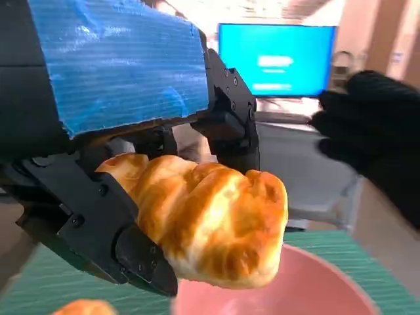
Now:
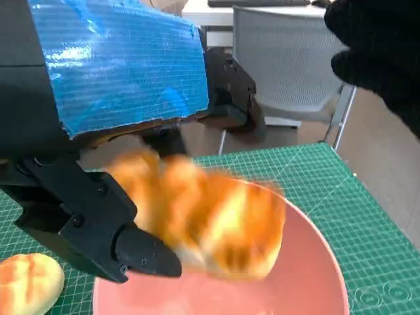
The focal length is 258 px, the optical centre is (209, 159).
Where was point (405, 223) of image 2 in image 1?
out of view
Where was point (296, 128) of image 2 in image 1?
[304, 229]
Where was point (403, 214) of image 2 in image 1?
out of view
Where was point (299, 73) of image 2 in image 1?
[306, 177]
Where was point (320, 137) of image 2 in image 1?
hidden
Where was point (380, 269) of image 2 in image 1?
out of view
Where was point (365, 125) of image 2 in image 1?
[371, 231]
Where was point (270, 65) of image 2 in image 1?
[279, 168]
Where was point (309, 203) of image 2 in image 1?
hidden
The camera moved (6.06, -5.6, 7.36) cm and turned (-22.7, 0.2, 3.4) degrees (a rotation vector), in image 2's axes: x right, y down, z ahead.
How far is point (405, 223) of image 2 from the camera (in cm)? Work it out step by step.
Match in image 1: out of view, so can't triangulate
Depth ≈ 120.8 cm
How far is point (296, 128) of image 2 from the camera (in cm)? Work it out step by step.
Match in image 1: (304, 229)
Lens distortion: small
Without the rotation = (304, 229) rotated by (22.7, -0.2, -3.4) degrees = (302, 119)
Disparity in y = 119 - 128 = -9 px, too small to triangulate
Depth ≈ 169.2 cm
